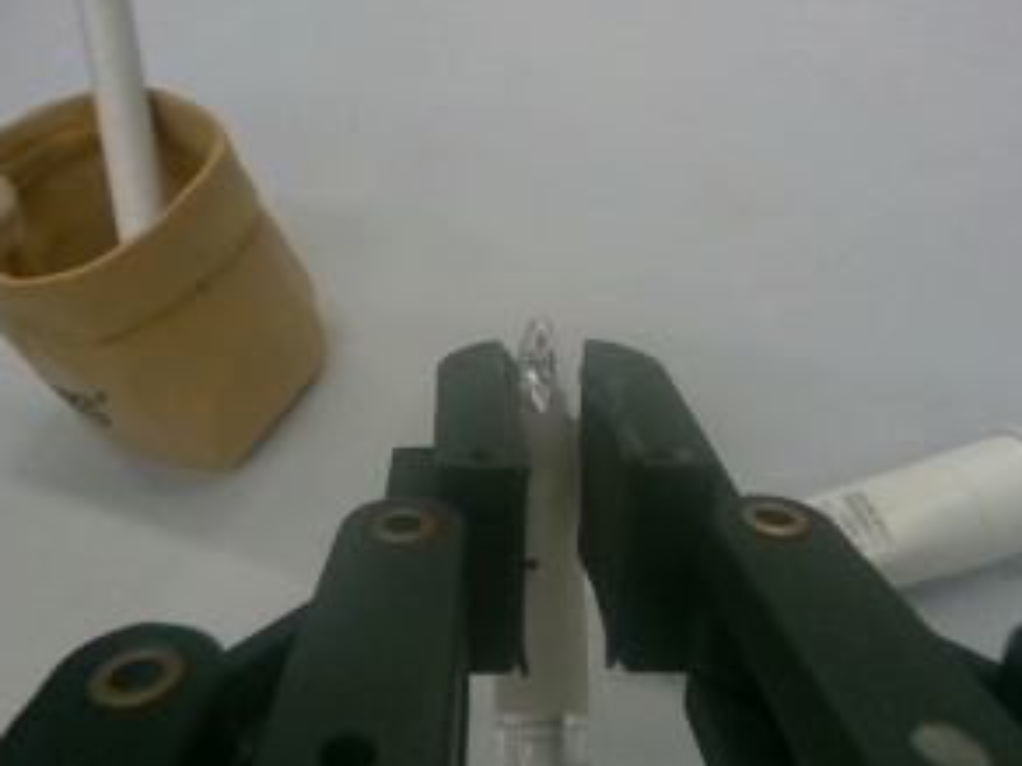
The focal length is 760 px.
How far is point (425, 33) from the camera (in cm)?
34.1
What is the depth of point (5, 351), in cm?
26.2
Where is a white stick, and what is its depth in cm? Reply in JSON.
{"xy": [127, 173], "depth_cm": 18.6}
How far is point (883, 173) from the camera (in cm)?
24.0
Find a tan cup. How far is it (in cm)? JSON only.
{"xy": [162, 323], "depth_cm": 17.1}
